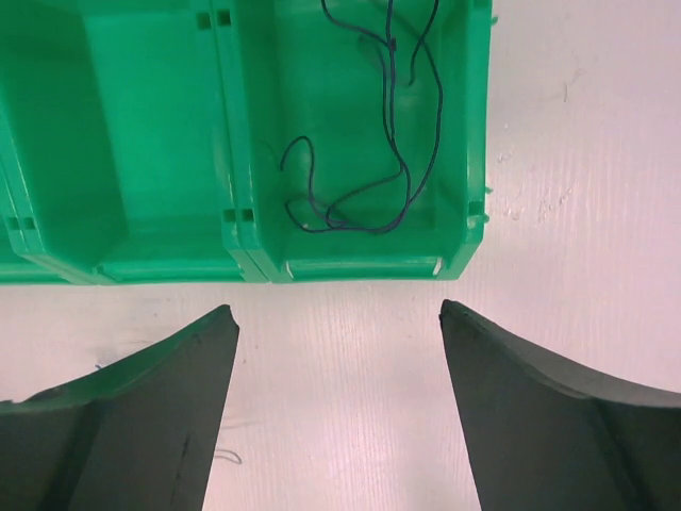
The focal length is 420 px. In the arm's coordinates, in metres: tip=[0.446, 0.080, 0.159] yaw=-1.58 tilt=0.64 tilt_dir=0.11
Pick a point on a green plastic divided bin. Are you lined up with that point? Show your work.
Green plastic divided bin: at (117, 196)
Going straight down, the gripper lands at: (355, 246)
Offset right in the image: about -0.167 m
Offset up in the image: about 0.027 m
Image right, in the arm's axes = (cos(yaw), sin(yaw)) = (cos(-1.58), sin(-1.58)) = (-0.009, -1.000)
Image up, in the arm's axes = (-sin(yaw), cos(yaw)) = (1.000, -0.009)
Move = offset right * image right + offset up * image up = -0.167 * (-0.009, -1.000) + 0.027 * (1.000, -0.009) = (0.029, 0.167) m
New position = tip + move = (0.446, 0.080) + (0.029, 0.167) = (0.475, 0.247) m
Length of the move = sqrt(0.029^2 + 0.167^2) = 0.169 m
Lined up (within 0.02 m)? 0.169 >= 0.02, so no
